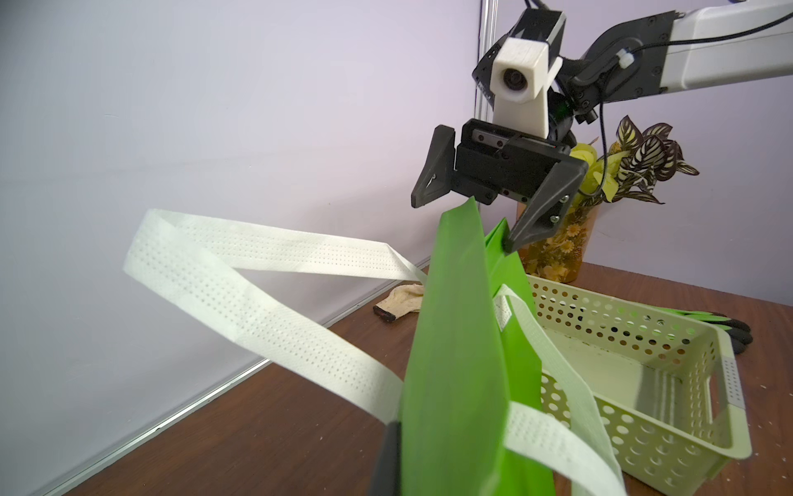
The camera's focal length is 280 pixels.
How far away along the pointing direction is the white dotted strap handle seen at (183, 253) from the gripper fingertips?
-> 2.5 centimeters
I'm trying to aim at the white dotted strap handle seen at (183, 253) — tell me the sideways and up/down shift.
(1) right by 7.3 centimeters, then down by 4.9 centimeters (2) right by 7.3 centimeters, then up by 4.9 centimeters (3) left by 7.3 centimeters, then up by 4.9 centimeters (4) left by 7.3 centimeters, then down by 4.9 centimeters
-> (3) left by 7.3 centimeters, then up by 4.9 centimeters
